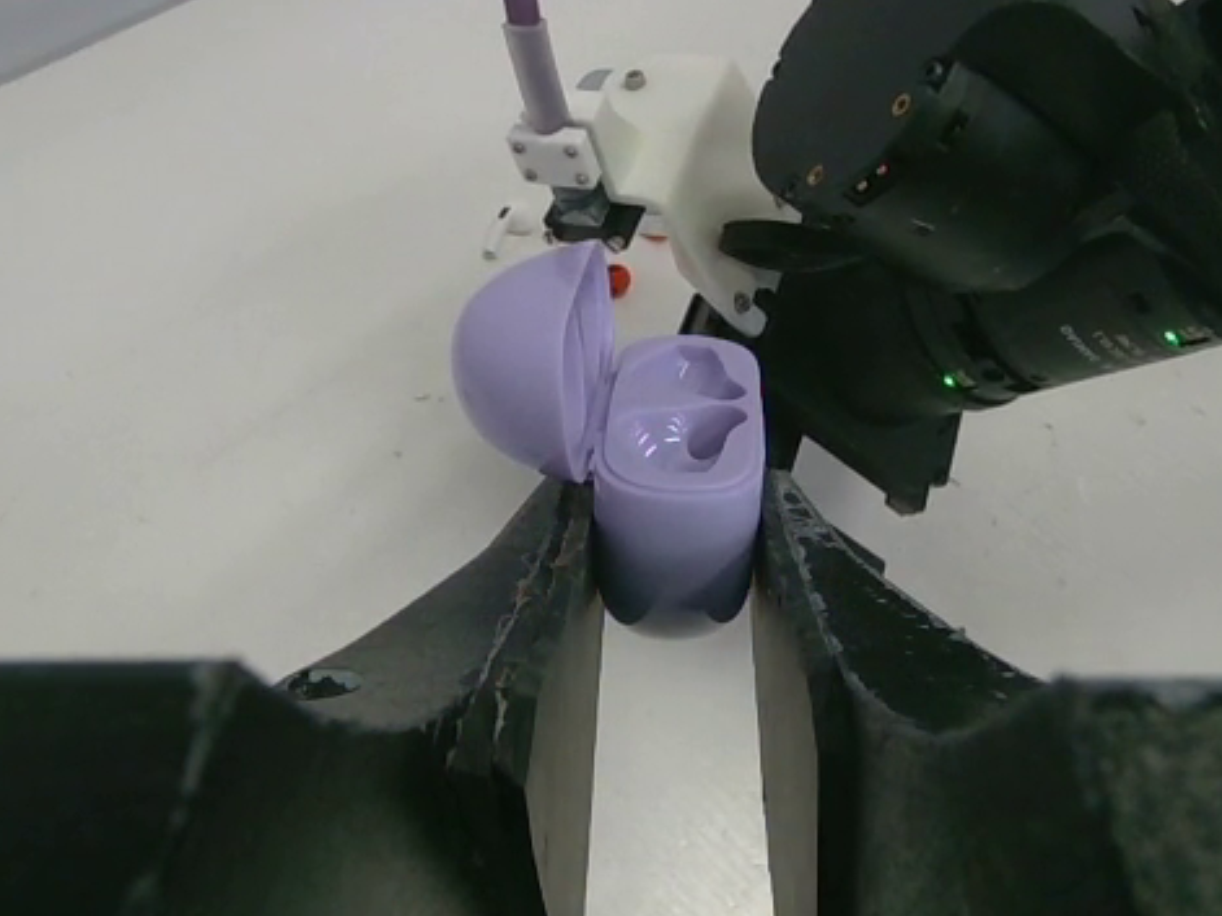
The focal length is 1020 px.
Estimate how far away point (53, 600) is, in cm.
35.9
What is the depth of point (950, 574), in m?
0.394
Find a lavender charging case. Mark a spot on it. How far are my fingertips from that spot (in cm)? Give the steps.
Where the fingertips would meet: pixel (678, 494), depth ≈ 14.9 cm
Lavender charging case: pixel (662, 426), depth ≈ 12.5 cm
Ahead = object depth - fingertip depth = 12.5 - 14.9 = -2.4 cm
Right of the fingertips ≈ -0.2 cm
Down from the fingertips ≈ -1.1 cm
Total distance = √(ahead² + right² + down²) = √((-2.4)² + (-0.2)² + (-1.1)²) = 2.6 cm
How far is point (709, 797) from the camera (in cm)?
34.0
